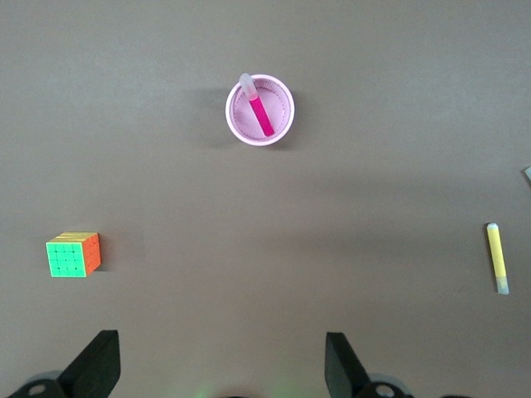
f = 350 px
Moving forward 70 cm along where it's aimed, does the hand stay short of the pink marker? Answer yes or no.
No
I'm trying to aim at the pink marker — tell me the sideways and up/down shift. I need it in centimetres.
Right 1.3 cm, up 21.0 cm
